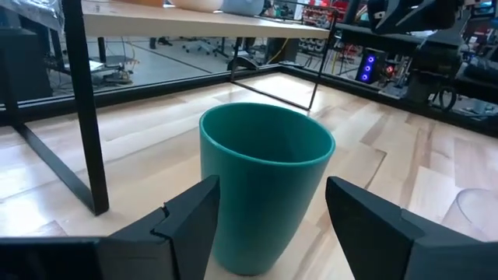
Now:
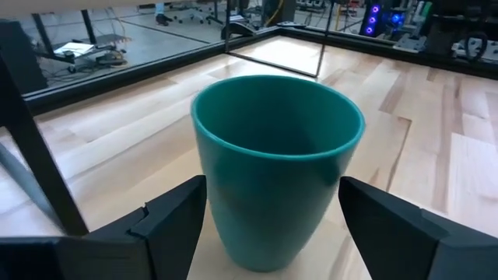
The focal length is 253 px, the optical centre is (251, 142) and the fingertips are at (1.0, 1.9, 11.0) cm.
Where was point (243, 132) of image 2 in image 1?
[240, 144]
